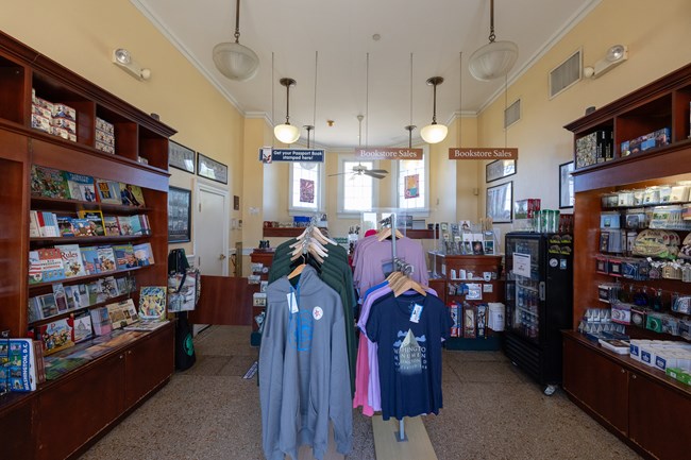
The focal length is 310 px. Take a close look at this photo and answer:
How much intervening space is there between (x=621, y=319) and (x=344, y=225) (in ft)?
23.3

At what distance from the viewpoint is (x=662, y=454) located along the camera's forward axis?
1998mm

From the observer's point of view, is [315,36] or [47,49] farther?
[315,36]

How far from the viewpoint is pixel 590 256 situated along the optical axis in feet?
9.70

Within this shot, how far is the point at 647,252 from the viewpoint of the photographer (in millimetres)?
2549

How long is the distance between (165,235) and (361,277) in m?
2.18

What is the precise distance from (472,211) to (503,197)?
1.14 metres

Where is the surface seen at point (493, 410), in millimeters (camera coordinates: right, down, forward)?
(1332, 1623, 2766)

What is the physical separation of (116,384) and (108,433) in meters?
0.37

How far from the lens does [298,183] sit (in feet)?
28.3

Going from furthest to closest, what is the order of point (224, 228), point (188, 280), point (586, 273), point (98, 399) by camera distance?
point (224, 228)
point (188, 280)
point (586, 273)
point (98, 399)

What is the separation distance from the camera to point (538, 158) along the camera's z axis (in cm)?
429

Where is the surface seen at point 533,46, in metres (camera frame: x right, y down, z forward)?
(2.51, -2.46, 4.12)

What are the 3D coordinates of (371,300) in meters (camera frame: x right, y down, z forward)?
(0.17, 0.45, 1.99)

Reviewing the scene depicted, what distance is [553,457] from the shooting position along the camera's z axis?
2.20 metres

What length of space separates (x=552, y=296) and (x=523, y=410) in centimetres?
109

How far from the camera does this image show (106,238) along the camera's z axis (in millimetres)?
2758

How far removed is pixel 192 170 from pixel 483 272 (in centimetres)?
434

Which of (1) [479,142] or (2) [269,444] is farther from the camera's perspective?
(1) [479,142]

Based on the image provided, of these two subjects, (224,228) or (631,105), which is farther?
(224,228)

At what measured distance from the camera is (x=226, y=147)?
226 inches

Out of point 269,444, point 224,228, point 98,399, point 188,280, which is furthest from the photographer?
point 224,228

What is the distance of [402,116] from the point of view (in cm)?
679
